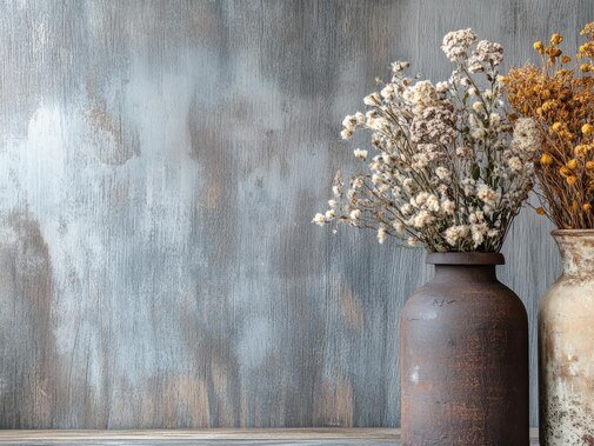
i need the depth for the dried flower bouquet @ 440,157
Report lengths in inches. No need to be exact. Approximately 54 in.
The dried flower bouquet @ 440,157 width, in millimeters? Around 245 mm, I'd say.
